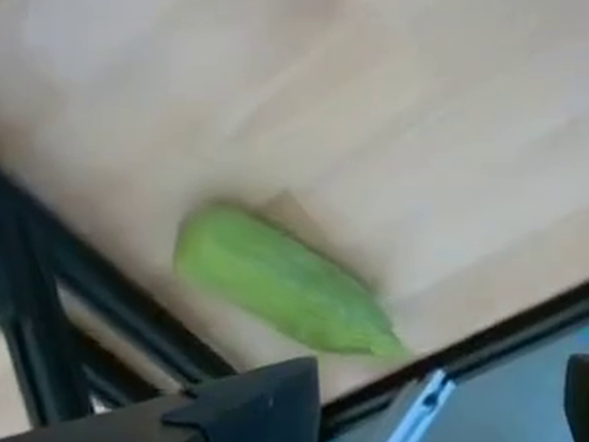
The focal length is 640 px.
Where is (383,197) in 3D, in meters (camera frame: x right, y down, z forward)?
(0.045, -0.012, 0.319)

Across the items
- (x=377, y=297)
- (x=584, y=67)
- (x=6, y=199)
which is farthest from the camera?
(x=377, y=297)

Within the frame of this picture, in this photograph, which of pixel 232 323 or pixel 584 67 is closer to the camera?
pixel 584 67

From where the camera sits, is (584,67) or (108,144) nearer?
(584,67)

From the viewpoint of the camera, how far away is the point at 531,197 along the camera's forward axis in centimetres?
31.3

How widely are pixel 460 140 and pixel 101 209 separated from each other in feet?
0.590

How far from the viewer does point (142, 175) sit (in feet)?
1.051

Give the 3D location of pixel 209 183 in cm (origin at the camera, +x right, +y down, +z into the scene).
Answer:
(-4.0, -1.7, 32.0)

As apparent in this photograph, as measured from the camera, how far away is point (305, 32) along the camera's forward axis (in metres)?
0.275

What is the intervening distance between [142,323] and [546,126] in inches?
9.09

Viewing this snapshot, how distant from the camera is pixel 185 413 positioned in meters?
0.067

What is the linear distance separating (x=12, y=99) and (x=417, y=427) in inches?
10.47

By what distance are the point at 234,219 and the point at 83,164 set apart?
75mm

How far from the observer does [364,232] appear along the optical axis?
0.331 metres

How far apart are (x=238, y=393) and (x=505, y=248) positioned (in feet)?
0.930

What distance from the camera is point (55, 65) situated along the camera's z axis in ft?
0.959

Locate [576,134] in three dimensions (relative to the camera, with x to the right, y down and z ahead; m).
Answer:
(0.134, -0.042, 0.292)

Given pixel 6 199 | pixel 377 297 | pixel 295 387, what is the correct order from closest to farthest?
pixel 295 387 < pixel 6 199 < pixel 377 297

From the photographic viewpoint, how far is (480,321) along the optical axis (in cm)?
36.4

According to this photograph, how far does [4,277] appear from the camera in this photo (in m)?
0.297

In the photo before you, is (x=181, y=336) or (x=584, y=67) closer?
(x=584, y=67)

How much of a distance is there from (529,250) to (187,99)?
0.624ft

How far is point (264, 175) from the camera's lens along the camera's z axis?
1.036 ft
